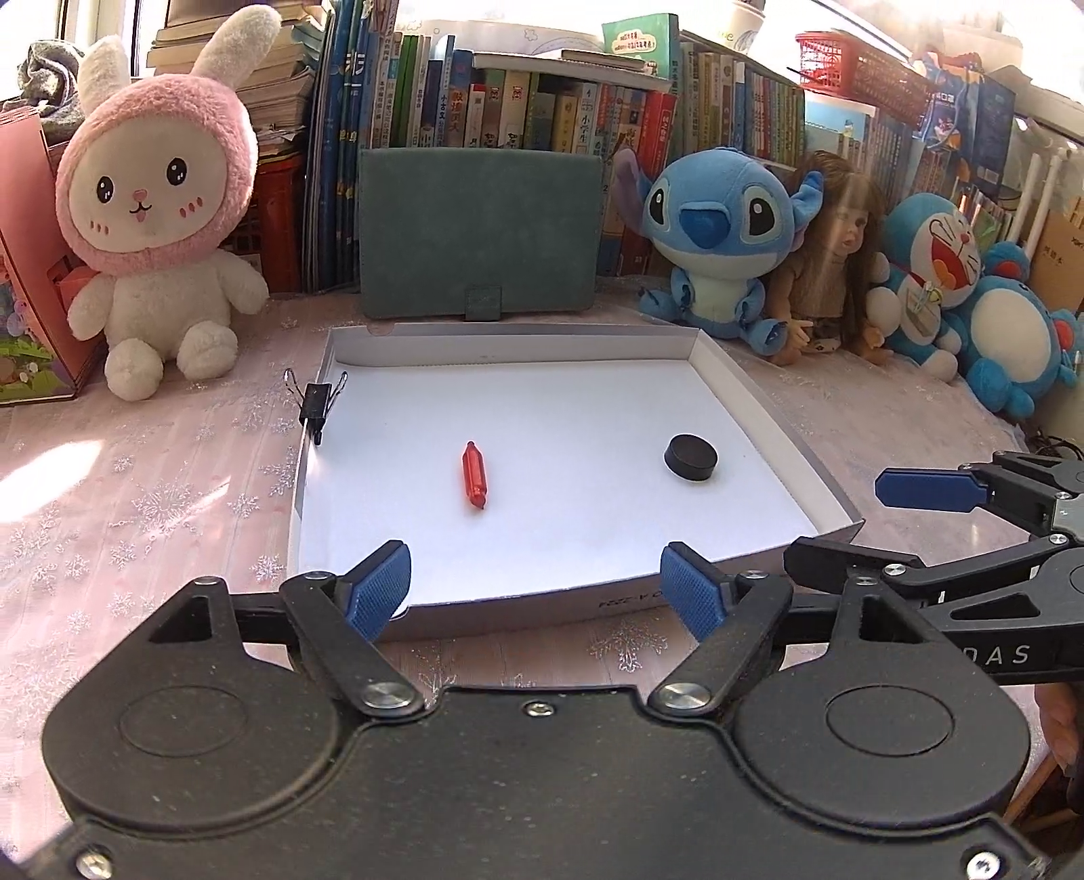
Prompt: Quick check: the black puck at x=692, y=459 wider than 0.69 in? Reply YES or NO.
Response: YES

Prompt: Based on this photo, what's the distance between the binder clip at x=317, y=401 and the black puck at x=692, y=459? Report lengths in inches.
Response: It comes to 9.0 in.

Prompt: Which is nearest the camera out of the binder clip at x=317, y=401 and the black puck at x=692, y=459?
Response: The binder clip is closer.

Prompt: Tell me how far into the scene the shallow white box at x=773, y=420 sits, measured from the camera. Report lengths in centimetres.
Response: It's about 33.1 cm away.

